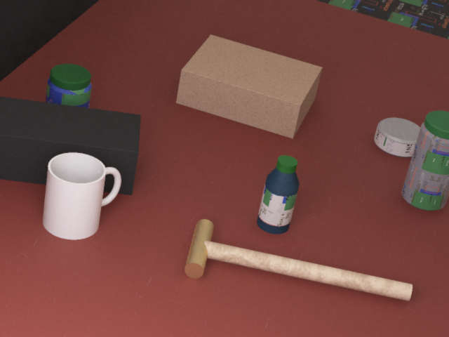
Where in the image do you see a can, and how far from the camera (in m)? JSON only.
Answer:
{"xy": [397, 137], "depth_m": 1.967}

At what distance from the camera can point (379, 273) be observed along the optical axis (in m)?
1.682

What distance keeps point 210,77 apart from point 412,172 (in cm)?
38.7

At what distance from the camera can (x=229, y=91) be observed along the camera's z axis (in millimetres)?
1965

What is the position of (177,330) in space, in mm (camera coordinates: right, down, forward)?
(-61, 212, 1499)

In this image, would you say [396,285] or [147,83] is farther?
[147,83]

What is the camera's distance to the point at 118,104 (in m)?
1.970

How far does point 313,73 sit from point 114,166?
49.2 cm

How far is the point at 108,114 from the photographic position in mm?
1782

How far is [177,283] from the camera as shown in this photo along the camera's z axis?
62.31 inches

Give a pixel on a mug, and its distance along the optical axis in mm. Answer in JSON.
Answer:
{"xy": [76, 201], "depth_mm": 1591}

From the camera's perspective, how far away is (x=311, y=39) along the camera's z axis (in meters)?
2.324

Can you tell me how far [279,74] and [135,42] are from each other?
321mm

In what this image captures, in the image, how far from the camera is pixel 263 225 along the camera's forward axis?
5.646 feet

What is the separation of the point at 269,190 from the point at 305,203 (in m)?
0.133

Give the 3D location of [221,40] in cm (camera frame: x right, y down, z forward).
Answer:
(-0.6, -23.5, 209.6)

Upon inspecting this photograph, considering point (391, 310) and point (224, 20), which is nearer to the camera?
point (391, 310)

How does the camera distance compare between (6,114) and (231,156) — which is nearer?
(6,114)

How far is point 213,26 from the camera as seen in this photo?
2.299m
